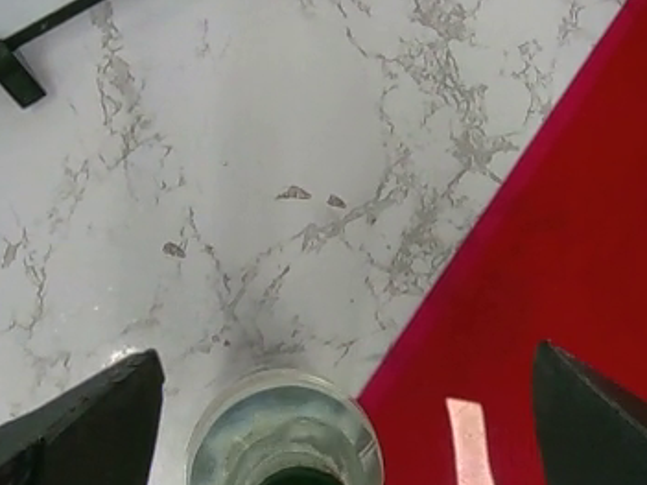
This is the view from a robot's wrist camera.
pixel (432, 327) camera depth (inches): 13.7
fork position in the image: can't see any fork
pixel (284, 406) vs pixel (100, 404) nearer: pixel (100, 404)
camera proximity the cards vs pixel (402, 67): not in view
